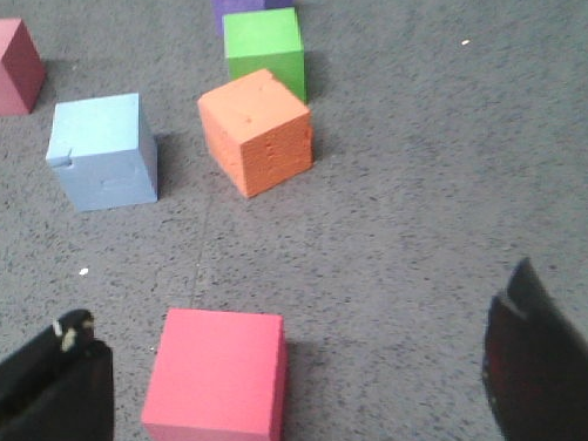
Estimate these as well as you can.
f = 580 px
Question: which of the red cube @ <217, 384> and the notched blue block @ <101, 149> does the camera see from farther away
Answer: notched blue block

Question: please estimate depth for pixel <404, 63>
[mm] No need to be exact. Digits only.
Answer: 531

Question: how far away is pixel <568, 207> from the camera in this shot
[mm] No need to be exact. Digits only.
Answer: 422

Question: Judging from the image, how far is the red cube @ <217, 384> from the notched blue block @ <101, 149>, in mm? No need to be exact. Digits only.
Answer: 193

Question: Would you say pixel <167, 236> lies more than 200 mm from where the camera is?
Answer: yes

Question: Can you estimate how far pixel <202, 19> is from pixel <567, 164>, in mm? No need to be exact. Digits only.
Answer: 374

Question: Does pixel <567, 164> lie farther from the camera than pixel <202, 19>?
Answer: no

